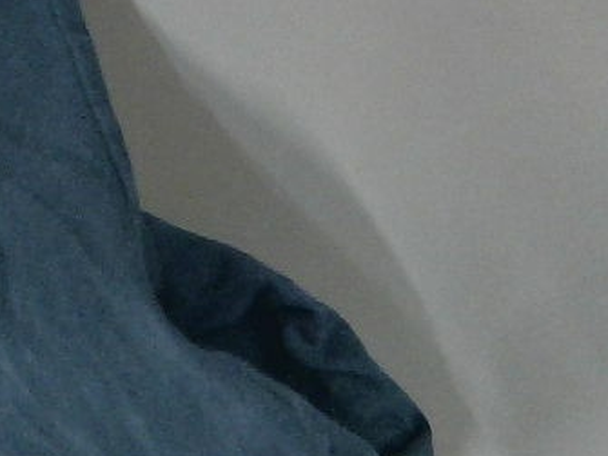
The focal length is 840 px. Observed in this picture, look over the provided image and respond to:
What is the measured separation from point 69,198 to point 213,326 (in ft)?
0.152

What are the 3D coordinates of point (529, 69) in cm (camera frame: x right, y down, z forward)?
(5.1, -3.6, 20.0)

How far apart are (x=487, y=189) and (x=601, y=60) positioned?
37 millimetres

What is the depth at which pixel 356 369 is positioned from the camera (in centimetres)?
19.0

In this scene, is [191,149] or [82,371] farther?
[191,149]

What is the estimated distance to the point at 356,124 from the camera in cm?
21.2

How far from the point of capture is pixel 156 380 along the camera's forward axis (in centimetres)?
18.5

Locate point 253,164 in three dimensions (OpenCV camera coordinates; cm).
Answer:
(-1.3, -1.6, 21.8)

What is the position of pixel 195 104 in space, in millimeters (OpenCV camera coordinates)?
(-29, -32, 224)

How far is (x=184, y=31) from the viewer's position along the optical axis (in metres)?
0.227

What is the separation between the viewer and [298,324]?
19.2 cm

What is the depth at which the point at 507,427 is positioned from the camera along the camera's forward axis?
0.644 ft

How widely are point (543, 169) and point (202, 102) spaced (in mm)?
88

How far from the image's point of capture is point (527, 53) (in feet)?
0.659

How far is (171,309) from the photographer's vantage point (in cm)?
20.1

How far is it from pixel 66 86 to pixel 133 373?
0.247 feet

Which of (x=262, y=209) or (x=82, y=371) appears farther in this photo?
(x=262, y=209)

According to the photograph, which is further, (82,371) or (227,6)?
(227,6)

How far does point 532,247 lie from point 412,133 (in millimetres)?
39

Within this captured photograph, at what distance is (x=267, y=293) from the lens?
195 millimetres
